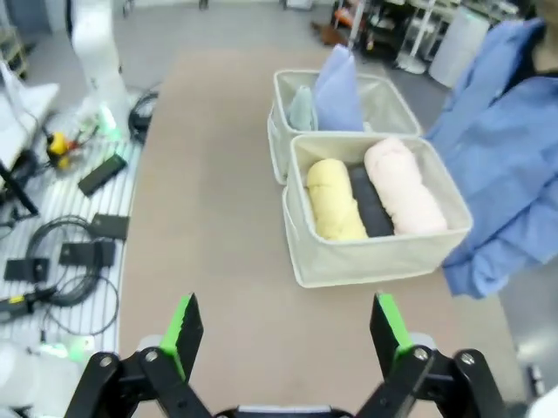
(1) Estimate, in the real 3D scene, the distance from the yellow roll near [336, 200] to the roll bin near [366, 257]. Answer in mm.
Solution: About 122 mm
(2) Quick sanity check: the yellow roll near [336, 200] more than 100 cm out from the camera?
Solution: No
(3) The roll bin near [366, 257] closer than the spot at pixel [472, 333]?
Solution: Yes
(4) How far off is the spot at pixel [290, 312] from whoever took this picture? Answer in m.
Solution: About 0.497 m
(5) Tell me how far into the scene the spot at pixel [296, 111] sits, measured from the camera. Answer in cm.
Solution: About 59.5 cm
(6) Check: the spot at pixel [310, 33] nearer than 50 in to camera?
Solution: No
